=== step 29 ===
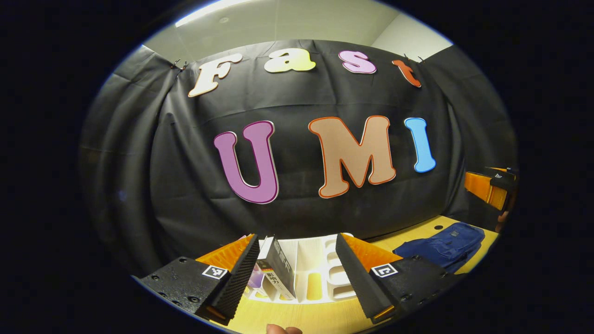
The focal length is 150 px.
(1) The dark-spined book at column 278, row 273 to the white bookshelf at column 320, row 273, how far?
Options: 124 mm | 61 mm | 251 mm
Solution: 251 mm
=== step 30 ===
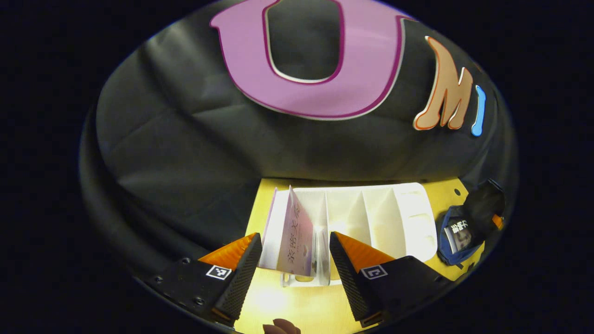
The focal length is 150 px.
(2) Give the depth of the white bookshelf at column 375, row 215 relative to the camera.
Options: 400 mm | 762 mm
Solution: 400 mm
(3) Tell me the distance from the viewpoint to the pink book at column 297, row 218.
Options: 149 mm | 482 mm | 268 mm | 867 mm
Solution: 268 mm
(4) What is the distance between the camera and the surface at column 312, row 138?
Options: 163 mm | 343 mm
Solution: 343 mm
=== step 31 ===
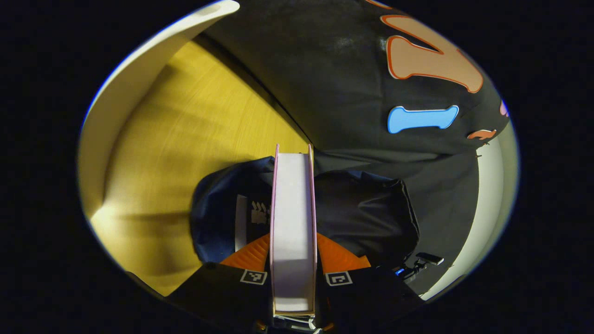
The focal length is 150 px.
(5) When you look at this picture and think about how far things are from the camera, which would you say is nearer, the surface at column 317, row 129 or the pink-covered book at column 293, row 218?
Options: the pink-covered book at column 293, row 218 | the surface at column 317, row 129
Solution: the pink-covered book at column 293, row 218
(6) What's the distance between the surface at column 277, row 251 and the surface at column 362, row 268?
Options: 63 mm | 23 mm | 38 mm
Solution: 63 mm
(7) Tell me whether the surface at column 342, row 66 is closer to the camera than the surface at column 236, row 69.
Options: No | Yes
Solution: Yes
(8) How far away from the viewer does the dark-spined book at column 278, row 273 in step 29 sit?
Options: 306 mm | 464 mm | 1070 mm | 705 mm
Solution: 306 mm
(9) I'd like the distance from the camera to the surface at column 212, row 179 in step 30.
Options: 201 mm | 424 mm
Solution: 424 mm
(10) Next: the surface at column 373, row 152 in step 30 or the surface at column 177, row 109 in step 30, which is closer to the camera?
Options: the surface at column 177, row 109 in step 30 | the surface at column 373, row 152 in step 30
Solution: the surface at column 177, row 109 in step 30
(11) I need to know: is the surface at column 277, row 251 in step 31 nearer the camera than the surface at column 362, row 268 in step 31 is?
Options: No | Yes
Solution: No
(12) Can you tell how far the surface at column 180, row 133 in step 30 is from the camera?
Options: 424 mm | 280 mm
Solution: 280 mm
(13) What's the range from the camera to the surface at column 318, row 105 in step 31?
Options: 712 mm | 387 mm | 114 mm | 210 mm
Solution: 387 mm
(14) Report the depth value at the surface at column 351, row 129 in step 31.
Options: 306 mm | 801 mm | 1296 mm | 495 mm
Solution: 495 mm
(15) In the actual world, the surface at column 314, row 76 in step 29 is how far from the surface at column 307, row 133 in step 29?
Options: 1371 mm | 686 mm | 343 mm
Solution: 343 mm
